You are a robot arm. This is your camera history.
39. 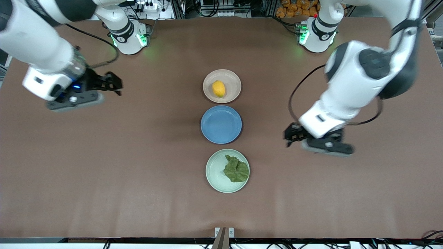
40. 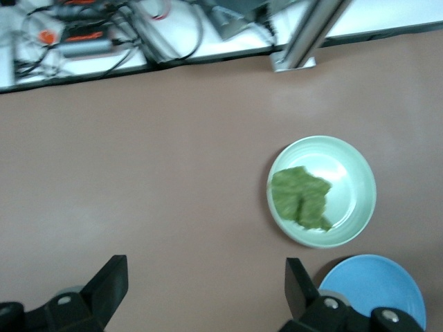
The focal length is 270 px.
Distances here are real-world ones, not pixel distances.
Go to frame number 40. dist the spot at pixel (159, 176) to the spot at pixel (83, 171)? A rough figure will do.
The spot at pixel (159, 176) and the spot at pixel (83, 171) are 0.13 m apart.

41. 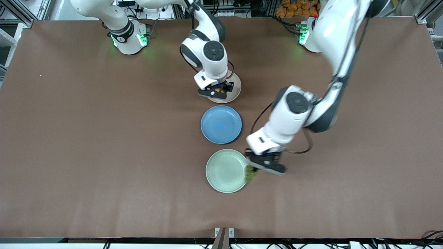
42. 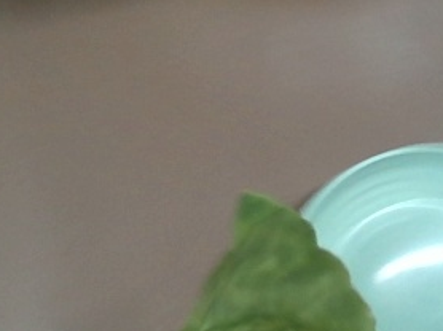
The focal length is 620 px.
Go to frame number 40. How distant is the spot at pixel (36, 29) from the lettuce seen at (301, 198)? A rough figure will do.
The direct distance between the lettuce seen at (301, 198) and the spot at pixel (36, 29) works out to 0.58 m.

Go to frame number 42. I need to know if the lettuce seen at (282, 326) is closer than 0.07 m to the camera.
No

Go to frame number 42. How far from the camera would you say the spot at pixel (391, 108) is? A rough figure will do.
Measured from the camera, the spot at pixel (391, 108) is 0.39 m away.

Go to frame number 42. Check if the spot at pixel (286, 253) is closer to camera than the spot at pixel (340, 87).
Yes

